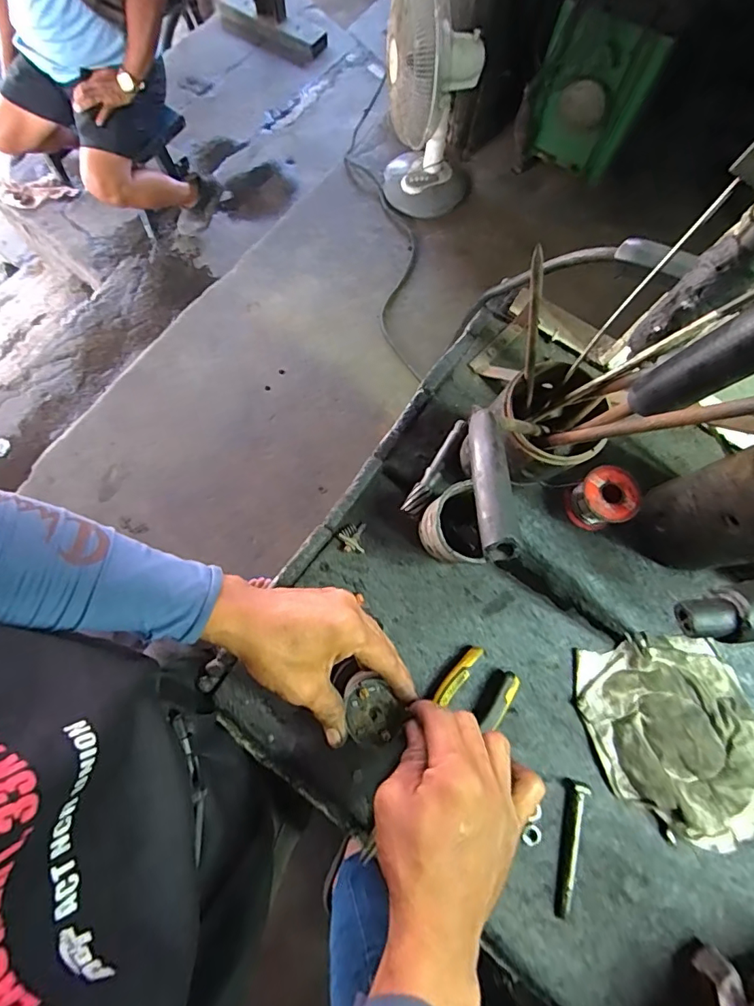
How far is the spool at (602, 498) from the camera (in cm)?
48.4
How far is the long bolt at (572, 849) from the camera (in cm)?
42.0
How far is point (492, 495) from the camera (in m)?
0.232
